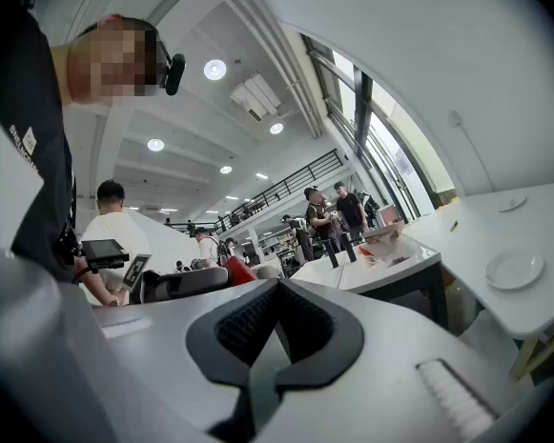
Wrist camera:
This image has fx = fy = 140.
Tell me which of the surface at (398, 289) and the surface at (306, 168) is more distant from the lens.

the surface at (306, 168)

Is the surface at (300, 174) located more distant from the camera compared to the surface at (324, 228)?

yep

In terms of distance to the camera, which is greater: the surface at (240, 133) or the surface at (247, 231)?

the surface at (247, 231)

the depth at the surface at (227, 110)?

3.41 m

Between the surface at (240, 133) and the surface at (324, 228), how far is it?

4.41 m

